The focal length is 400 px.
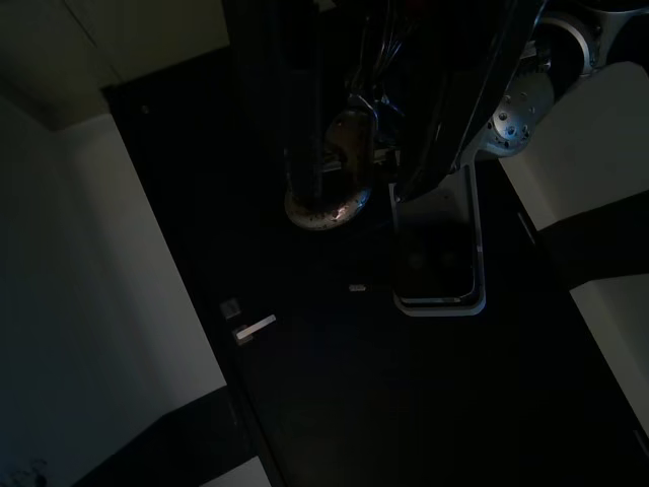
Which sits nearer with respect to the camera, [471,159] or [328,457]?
[471,159]

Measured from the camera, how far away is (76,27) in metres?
1.03

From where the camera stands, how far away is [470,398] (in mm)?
1123

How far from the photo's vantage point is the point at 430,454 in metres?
1.08

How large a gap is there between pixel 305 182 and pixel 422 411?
1145mm

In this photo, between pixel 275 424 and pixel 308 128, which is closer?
pixel 308 128

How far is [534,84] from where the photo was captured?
290mm

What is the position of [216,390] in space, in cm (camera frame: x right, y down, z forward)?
(-29.7, 38.2, 109.3)

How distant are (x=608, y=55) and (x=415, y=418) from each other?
1.00m

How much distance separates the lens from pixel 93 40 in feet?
3.56

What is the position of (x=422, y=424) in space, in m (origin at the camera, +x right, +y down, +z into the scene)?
(0.268, 0.479, 1.097)

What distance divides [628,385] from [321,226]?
145.2 cm

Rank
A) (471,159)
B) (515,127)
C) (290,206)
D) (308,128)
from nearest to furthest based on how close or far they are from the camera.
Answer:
(308,128) < (290,206) < (471,159) < (515,127)

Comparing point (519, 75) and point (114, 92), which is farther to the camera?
point (114, 92)

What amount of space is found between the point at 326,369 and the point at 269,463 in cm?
28.1

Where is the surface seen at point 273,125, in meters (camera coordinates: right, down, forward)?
(-0.010, -0.024, 0.076)

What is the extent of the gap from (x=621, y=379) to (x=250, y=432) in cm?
108.7

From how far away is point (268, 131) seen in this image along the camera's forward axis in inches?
3.02

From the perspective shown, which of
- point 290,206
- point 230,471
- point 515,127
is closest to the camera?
point 290,206

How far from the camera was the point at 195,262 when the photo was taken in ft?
3.74

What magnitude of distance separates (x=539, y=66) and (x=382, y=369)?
3.091ft

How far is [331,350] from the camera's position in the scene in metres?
1.11

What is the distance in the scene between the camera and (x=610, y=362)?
1.19 m
